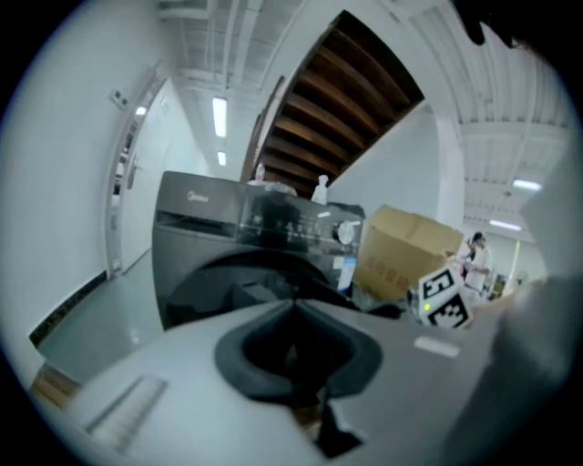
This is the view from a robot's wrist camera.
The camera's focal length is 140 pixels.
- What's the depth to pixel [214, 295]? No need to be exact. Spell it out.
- ten inches
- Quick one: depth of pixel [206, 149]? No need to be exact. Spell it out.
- one hundred eighteen inches
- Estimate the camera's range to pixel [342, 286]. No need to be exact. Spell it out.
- seventeen inches
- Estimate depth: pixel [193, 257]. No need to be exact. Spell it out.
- ten inches
